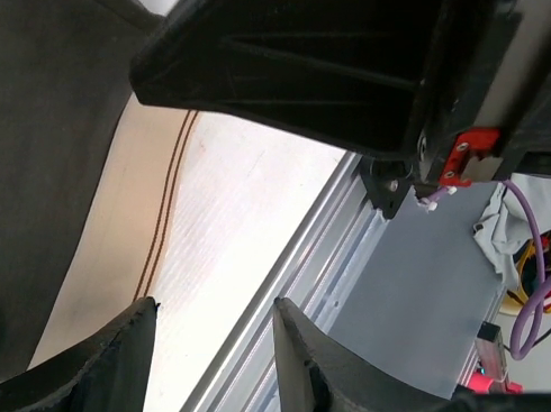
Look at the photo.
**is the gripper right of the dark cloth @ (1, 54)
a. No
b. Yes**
b. Yes

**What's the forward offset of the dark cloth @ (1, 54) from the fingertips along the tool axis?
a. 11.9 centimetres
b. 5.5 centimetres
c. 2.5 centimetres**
b. 5.5 centimetres

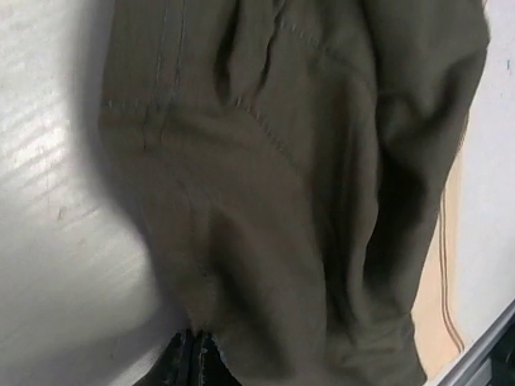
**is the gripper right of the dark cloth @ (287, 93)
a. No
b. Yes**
a. No

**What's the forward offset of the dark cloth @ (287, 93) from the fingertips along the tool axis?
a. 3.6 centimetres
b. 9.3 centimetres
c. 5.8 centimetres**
c. 5.8 centimetres

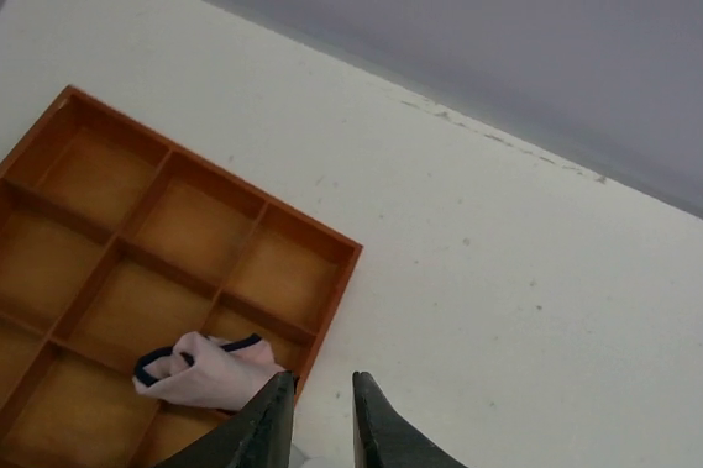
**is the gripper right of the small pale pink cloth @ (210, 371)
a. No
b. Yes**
b. Yes

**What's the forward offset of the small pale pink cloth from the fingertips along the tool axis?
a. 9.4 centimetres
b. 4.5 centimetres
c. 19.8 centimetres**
a. 9.4 centimetres

